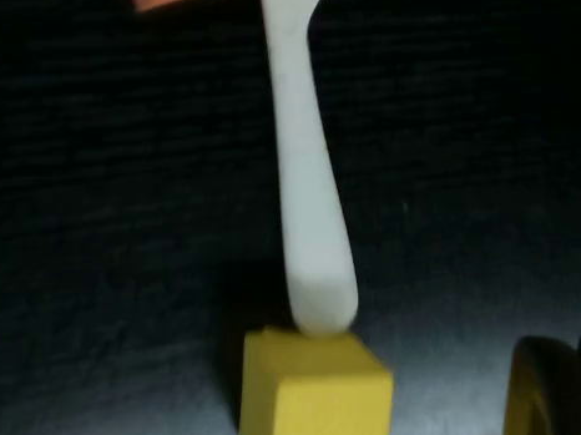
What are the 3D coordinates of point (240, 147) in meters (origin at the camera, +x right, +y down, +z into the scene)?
(-0.016, -0.022, 0.239)

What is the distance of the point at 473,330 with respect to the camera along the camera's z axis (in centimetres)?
27.1

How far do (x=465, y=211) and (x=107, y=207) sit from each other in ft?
0.403

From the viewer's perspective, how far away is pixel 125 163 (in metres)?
0.228

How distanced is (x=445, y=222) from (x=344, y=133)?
0.160 ft

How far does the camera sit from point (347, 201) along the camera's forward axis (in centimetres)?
25.2

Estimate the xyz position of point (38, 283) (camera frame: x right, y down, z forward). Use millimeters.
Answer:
(-75, 20, 225)

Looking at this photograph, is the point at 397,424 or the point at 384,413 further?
the point at 397,424

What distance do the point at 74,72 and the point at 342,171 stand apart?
0.091 metres

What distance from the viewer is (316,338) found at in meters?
0.242

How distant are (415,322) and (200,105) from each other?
0.106 m

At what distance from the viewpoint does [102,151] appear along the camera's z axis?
225mm

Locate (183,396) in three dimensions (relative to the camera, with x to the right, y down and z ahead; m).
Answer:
(-0.034, 0.057, 0.241)

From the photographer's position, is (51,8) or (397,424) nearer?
(51,8)

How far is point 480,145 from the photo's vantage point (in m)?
0.265

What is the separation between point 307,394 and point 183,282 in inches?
2.16

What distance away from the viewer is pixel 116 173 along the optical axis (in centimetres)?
22.8

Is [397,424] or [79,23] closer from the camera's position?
[79,23]

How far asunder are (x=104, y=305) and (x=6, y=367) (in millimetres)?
33

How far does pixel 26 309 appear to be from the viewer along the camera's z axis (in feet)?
0.735

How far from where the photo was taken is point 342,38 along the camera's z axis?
0.245 m
